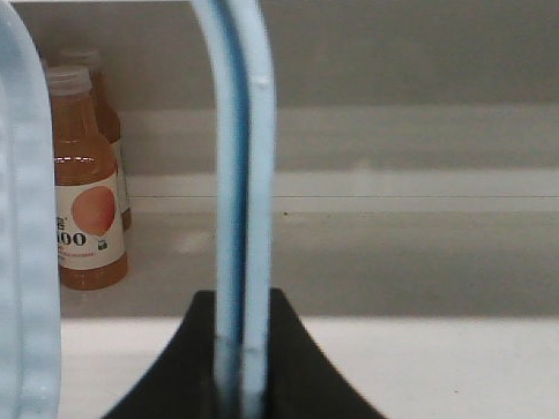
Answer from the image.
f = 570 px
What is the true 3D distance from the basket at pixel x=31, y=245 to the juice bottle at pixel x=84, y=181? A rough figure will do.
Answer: About 28 centimetres.
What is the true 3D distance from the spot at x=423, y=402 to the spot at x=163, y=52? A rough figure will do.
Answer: About 41 centimetres.
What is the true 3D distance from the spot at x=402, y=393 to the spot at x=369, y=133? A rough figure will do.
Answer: About 30 centimetres.
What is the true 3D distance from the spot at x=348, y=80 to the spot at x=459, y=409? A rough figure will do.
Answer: About 34 centimetres.
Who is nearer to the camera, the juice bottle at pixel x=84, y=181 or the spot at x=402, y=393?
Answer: It's the spot at x=402, y=393.
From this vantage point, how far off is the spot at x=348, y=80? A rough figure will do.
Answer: I'd say 60 centimetres.
